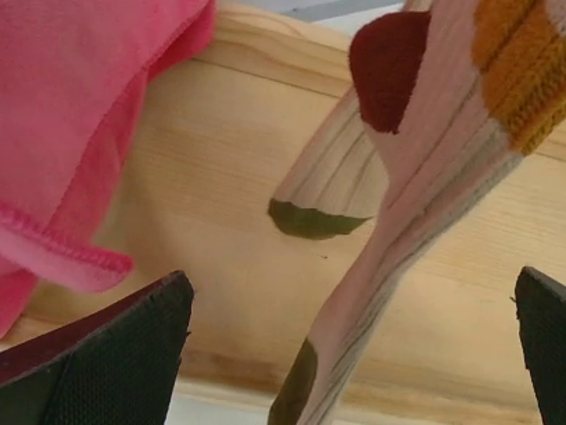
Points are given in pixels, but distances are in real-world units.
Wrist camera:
How long would a straight line from the spot at (247, 304) to the spot at (75, 409) be? Round it. Answer in a sentence.
Measured point to point, the spot at (247, 304) and the spot at (75, 409) are 22 centimetres apart.
For this image, determine the depth of the spot at (81, 207). Round it. Answer in a sentence.
The camera is separated from the spot at (81, 207) by 25 centimetres.
depth from camera for the spot at (45, 265)
Round it. Answer in a sentence.
In this image, the depth of the spot at (45, 265) is roughly 16 centimetres.
